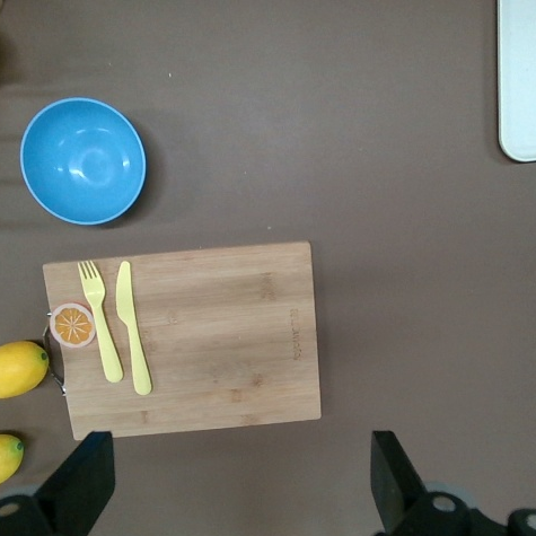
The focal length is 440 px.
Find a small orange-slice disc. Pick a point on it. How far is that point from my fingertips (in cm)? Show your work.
Where the fingertips would meet: pixel (243, 441), depth ≈ 16.4 cm
Small orange-slice disc: pixel (70, 322), depth ≈ 54.2 cm
Ahead = object depth − fingertip depth = 54.2 − 16.4 = 37.8 cm
Right of the fingertips ≈ -23.9 cm
Down from the fingertips ≈ -0.5 cm
Total distance = √(ahead² + right² + down²) = √(37.8² + (-23.9)² + (-0.5)²) = 44.7 cm
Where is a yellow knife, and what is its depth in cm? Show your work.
Pixel: (125, 299)
Edges: (119, 267), (142, 394)
Size in pixels = √((142 − 119)² + (394 − 267)²) = 129 px
Physical size ≈ 16.6 cm
Distance from the camera = focal length × physical size / size in pixels = 440 × 16.6 / 129 = 56.6 cm
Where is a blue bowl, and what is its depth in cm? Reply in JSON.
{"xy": [82, 151], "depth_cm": 51.2}
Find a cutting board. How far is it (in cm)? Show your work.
Pixel: (226, 315)
Edges: (61, 351), (315, 330)
Size in pixels = √((315 − 61)² + (351 − 330)²) = 255 px
Physical size ≈ 32.4 cm
Distance from the camera = focal length × physical size / size in pixels = 440 × 32.4 / 255 = 55.9 cm
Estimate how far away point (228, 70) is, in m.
0.515
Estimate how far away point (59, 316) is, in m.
0.542
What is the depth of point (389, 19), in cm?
51.2
